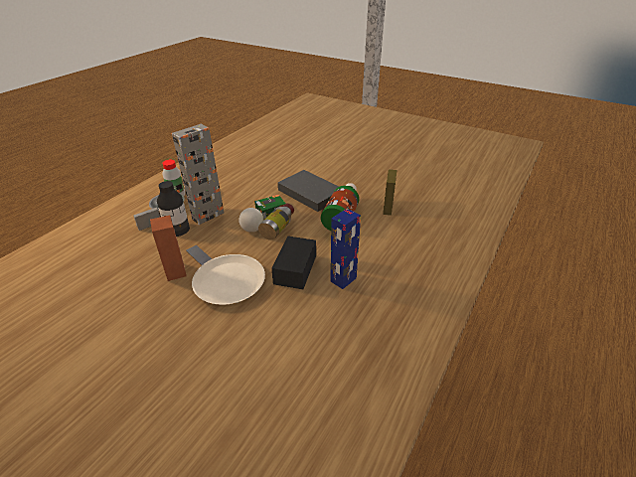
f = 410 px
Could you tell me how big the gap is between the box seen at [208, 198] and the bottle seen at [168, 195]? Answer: approx. 0.02 metres
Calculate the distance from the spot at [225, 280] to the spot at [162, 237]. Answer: approx. 0.15 metres
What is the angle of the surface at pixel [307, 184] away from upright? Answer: approx. 90 deg
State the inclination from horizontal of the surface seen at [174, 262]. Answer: approx. 90 deg
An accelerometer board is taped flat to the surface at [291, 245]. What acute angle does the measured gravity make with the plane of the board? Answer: approx. 90 deg
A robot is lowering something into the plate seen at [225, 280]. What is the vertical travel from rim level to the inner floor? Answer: approx. 0.01 metres
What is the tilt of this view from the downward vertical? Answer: approx. 52 deg
